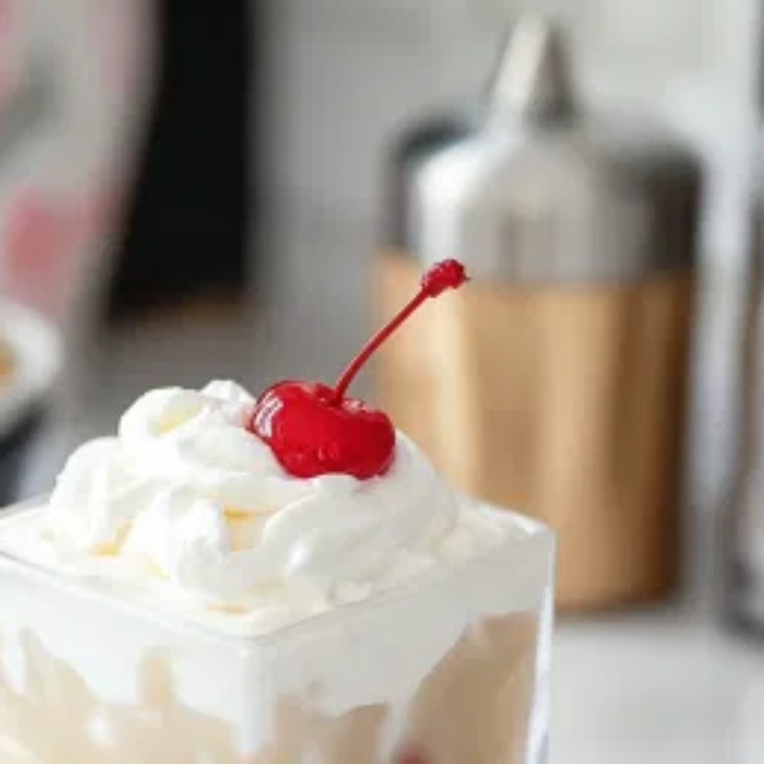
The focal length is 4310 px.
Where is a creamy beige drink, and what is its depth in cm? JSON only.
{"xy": [252, 744], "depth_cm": 64.7}
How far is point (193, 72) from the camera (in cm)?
110.0
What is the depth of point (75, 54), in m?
0.965
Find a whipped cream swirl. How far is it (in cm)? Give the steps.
Location: (237, 511)
Endpoints: (57, 488), (440, 538)
Size in pixels = sqrt((440 - 57)^2 + (538 - 488)^2) = 386 px
Physical size ≈ 6.0 cm
Distance from the camera = focal length * physical size / size in pixels = 4310 * 6.0 / 386 = 67.0 cm
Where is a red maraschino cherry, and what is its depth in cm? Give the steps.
Location: (334, 414)
Endpoints: (287, 470), (461, 264)
Size in pixels = sqrt((461 - 287)^2 + (470 - 264)^2) = 270 px
Physical size ≈ 4.2 cm
Distance from the camera = focal length * physical size / size in pixels = 4310 * 4.2 / 270 = 67.0 cm
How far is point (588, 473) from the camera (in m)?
0.890
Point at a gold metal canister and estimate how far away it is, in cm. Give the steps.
Location: (550, 320)
Endpoints: (508, 36), (603, 603)
Size in pixels = sqrt((603 - 508)^2 + (603 - 36)^2) = 575 px
Physical size ≈ 11.7 cm
Distance from the camera = focal length * physical size / size in pixels = 4310 * 11.7 / 575 = 87.7 cm
